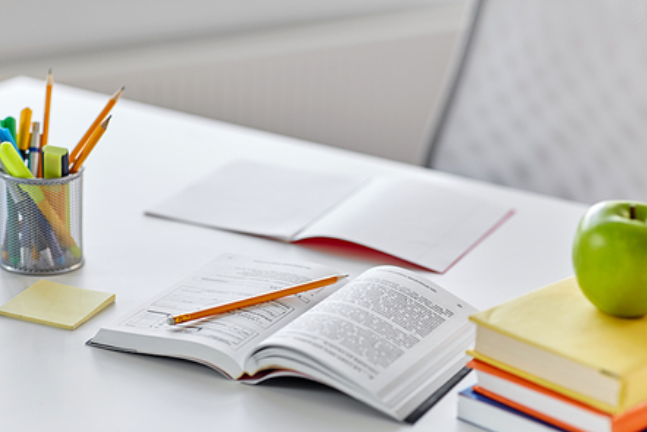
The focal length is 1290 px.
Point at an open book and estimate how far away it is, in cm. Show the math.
Location: (313, 331)
Opposite edges: (103, 328), (469, 346)
Size in the image = sqrt((469 - 103)^2 + (346 - 328)^2) = 366 px
Physical size ≈ 31.4 cm
Distance from the camera = focal length * physical size / size in the image = 1290 * 31.4 / 366 = 110.7 cm
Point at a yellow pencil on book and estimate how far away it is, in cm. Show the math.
Location: (255, 299)
Opposite edges: (167, 322), (346, 276)
Size in the image = sqrt((346 - 167)^2 + (322 - 276)^2) = 185 px
Physical size ≈ 16.6 cm
Distance from the camera = focal length * physical size / size in the image = 1290 * 16.6 / 185 = 115.8 cm
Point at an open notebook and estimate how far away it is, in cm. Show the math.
Location: (340, 211)
Opposite edges: (152, 208), (504, 220)
Size in the image = sqrt((504 - 152)^2 + (220 - 208)^2) = 352 px
Physical size ≈ 39.7 cm
Distance from the camera = focal length * physical size / size in the image = 1290 * 39.7 / 352 = 145.5 cm
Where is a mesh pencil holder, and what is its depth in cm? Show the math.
Location: (40, 223)
Opposite edges: (38, 179), (43, 273)
Size in the image = sqrt((43 - 38)^2 + (273 - 179)^2) = 94 px
Physical size ≈ 9.0 cm
Distance from the camera = focal length * physical size / size in the image = 1290 * 9.0 / 94 = 123.5 cm
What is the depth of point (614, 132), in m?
1.781
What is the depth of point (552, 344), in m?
0.984
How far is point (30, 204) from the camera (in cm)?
121.9
